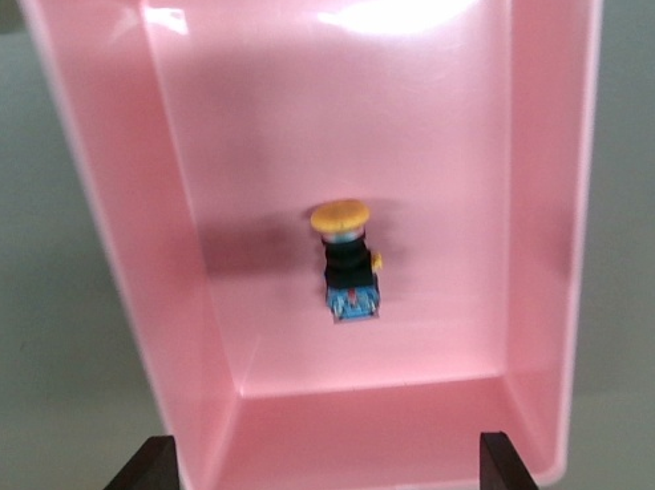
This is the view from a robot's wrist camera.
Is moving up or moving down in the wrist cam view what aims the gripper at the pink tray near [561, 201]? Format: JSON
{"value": "up"}
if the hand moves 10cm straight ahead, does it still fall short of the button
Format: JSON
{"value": true}
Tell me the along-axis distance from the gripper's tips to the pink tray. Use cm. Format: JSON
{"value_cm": 11}
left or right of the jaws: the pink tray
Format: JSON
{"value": "right"}
